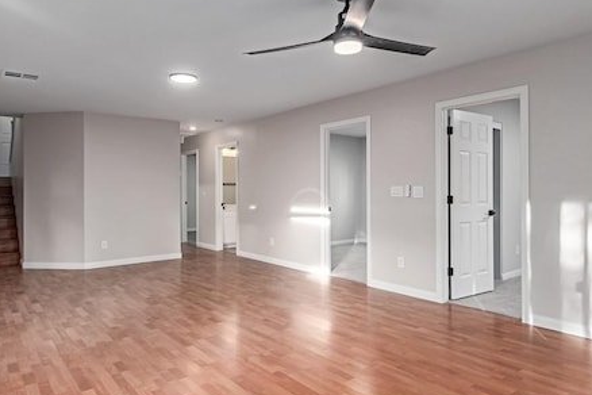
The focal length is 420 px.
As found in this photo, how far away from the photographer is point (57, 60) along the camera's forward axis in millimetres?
3878

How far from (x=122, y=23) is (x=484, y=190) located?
4.07m

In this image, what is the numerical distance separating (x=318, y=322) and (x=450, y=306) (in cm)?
147

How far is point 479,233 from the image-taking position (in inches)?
189

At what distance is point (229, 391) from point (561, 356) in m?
2.34

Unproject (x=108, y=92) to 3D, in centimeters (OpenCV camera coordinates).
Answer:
(-231, -130, 518)

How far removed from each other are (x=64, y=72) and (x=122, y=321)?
2.56 meters

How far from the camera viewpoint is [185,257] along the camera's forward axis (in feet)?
24.4

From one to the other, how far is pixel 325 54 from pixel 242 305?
103 inches

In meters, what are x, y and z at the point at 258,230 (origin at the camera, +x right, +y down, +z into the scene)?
(-0.63, 0.55, 7.18)

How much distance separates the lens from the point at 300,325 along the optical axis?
375cm

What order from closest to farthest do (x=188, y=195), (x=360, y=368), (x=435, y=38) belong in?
(x=360, y=368) < (x=435, y=38) < (x=188, y=195)

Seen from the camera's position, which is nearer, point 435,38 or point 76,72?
point 435,38

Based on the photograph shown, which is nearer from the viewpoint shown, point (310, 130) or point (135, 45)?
point (135, 45)

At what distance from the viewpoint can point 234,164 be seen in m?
9.82

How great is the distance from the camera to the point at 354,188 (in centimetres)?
947

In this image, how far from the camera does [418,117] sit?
460 cm

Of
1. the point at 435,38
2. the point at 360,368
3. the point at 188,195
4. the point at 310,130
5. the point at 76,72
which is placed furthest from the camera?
the point at 188,195

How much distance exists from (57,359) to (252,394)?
1.52 m

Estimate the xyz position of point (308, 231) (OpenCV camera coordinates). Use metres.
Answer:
(0.19, 0.49, 6.17)

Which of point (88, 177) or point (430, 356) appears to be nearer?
point (430, 356)

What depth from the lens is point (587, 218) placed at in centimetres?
337

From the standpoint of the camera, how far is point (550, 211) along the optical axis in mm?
3592
